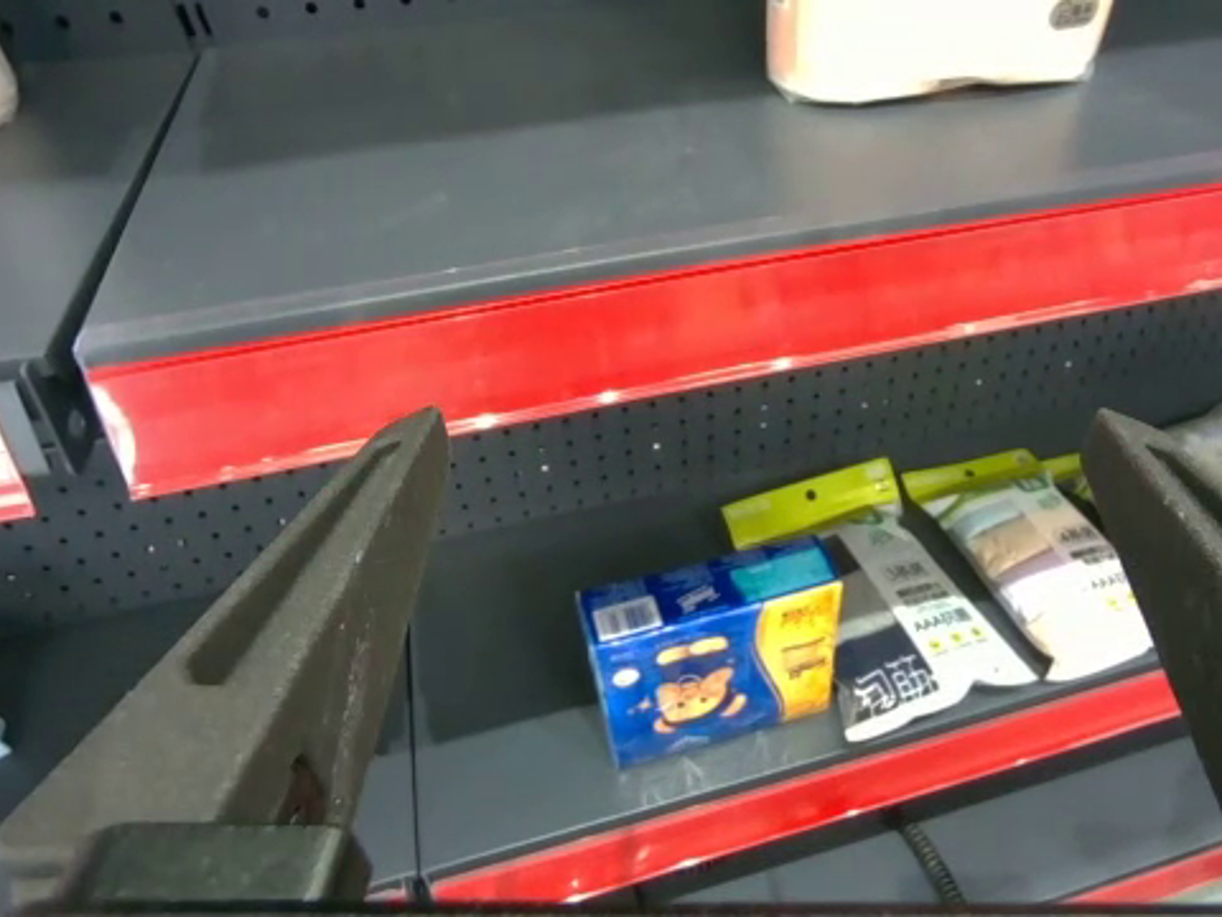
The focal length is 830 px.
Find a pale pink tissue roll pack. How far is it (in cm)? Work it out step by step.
Pixel: (859, 52)
Opposite edges: (770, 52), (1095, 52)
Size in the image = 1095 - 770 = 325 px
Physical size ≈ 15.0 cm
Depth = focal length × physical size / size in the image = 830 × 15.0 / 325 = 38.3 cm
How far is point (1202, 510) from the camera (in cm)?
10.5
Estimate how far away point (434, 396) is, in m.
0.267
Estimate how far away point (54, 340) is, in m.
0.255
